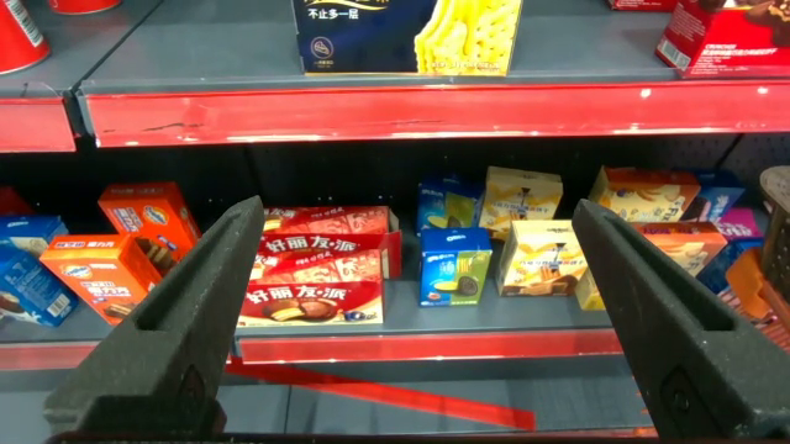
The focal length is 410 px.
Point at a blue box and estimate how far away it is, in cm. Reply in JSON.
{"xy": [457, 247], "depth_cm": 56.9}
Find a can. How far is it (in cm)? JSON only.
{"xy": [26, 48], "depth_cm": 33.1}
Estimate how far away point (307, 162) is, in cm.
71.5
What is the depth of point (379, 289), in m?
0.570
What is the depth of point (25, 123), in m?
0.313
